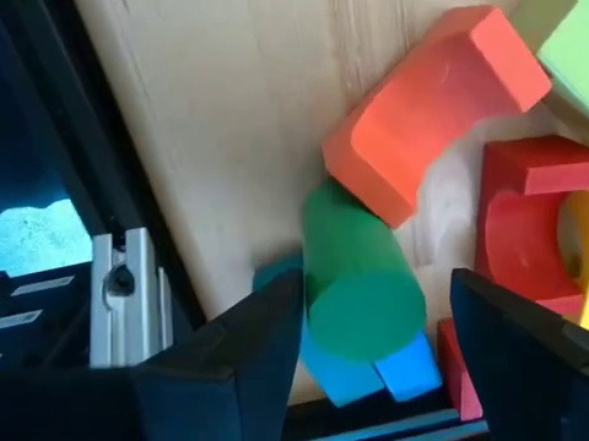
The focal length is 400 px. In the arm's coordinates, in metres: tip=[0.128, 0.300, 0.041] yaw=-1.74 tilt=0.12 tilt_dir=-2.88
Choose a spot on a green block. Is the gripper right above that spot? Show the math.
Green block: pixel (365, 295)
Going straight down, the gripper lands at: (382, 287)
Offset right in the picture ≈ -0.007 m
Offset up in the picture ≈ 0.009 m, after correcting for the viewing angle (in raw pixels, the point is below the landing spot)
Picture right, in the arm's axes = (cos(yaw), sin(yaw)) = (cos(-1.74), sin(-1.74)) = (-0.168, -0.986)
Picture up, in the arm's axes = (-sin(yaw), cos(yaw)) = (0.986, -0.168)
Move = offset right × picture right + offset up × picture up = -0.007 × (-0.168, -0.986) + 0.009 × (0.986, -0.168) = (0.010, 0.005) m
Goal = tip + move = (0.128, 0.300) + (0.010, 0.005) = (0.138, 0.305) m
Length of the move = √(0.010² + 0.005²) = 0.011 m
Lined up (within 0.02 m)? 0.011 < 0.02, so yes
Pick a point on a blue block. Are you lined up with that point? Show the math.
Blue block: pixel (409, 371)
Going straight down, the gripper lands at: (382, 287)
Offset right in the picture ≈ 0.018 m
Offset up in the picture ≈ -0.067 m
Picture right, in the arm's axes = (cos(yaw), sin(yaw)) = (cos(-1.74), sin(-1.74)) = (-0.168, -0.986)
Picture up, in the arm's axes = (-sin(yaw), cos(yaw)) = (0.986, -0.168)
Move = offset right × picture right + offset up × picture up = 0.018 × (-0.168, -0.986) + (-0.067) × (0.986, -0.168) = (-0.069, -0.006) m
Goal = tip + move = (0.128, 0.300) + (-0.069, -0.006) = (0.059, 0.294) m
Length of the move = √((-0.069)² + (-0.006)²) = 0.069 m
Lined up (within 0.02 m)? 0.069 ≥ 0.02, so no
